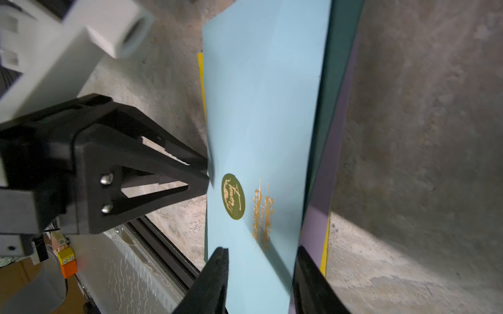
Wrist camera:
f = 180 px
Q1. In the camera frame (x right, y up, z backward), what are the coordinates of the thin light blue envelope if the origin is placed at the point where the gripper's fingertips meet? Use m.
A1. 0.004, 0.106, 0.004

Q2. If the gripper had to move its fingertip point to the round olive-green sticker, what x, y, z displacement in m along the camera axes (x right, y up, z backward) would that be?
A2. -0.018, 0.022, -0.038

